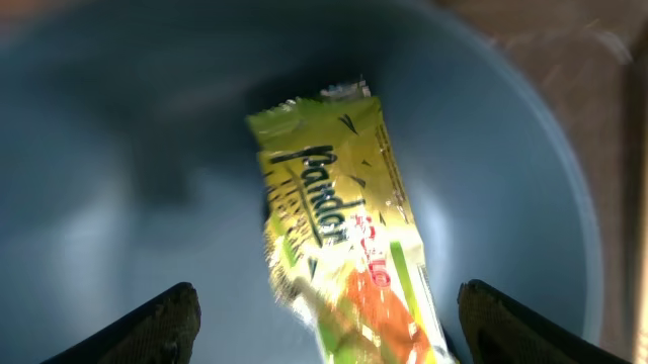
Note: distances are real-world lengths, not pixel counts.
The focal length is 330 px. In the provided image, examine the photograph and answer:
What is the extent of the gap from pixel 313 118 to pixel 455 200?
68 millimetres

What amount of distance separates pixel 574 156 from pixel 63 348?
224 millimetres

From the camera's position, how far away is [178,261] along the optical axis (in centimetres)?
13.2

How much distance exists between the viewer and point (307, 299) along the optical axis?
0.128 meters

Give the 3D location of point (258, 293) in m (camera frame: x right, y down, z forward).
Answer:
(-0.029, 0.047, 0.139)

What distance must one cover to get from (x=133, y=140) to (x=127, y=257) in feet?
0.152

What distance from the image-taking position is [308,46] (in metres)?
0.127

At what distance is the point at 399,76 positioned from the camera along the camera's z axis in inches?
5.21

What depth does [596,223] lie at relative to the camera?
160 millimetres

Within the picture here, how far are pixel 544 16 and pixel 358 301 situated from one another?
142 millimetres

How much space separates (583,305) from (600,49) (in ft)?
0.371

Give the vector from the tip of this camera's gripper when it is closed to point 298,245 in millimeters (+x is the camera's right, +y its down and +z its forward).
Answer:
(-10, -10, 29)

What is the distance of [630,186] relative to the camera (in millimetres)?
156

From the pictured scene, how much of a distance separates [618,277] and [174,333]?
0.205 metres

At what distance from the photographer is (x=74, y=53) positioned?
0.115 metres

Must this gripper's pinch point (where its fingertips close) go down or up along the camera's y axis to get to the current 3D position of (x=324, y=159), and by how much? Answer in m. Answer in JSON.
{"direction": "up", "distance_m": 0.042}

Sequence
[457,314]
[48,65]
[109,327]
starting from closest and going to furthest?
[109,327]
[48,65]
[457,314]

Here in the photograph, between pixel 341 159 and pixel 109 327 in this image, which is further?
pixel 341 159

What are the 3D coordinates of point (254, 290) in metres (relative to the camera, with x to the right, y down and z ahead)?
(-0.030, 0.046, 0.139)

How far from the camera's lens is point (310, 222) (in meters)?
0.124

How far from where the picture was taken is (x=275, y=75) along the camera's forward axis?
12.7 cm

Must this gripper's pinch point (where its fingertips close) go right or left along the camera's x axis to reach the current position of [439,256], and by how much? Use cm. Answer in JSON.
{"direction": "right", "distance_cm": 5.1}

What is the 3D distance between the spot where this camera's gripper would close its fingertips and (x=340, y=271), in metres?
0.033

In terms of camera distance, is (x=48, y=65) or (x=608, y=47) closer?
(x=48, y=65)

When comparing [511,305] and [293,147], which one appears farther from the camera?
[293,147]

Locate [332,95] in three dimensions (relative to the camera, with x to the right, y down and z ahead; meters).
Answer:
(0.002, -0.031, 0.118)

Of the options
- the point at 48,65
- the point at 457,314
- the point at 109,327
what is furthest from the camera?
the point at 457,314
